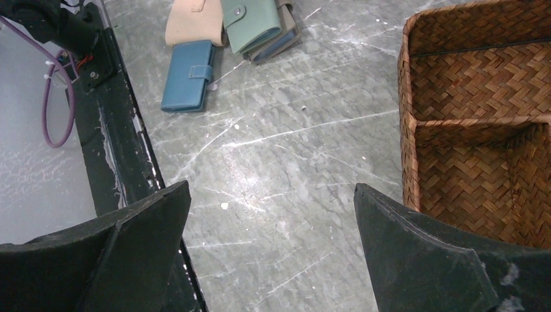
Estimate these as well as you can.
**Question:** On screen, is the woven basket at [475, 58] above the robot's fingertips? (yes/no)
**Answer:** yes

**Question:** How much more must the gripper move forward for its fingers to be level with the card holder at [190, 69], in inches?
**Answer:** 10.8 inches

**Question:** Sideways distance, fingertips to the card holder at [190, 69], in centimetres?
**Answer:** 12.7 centimetres left

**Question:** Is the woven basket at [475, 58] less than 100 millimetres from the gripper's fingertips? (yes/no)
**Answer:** no

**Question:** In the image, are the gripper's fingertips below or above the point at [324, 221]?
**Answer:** above

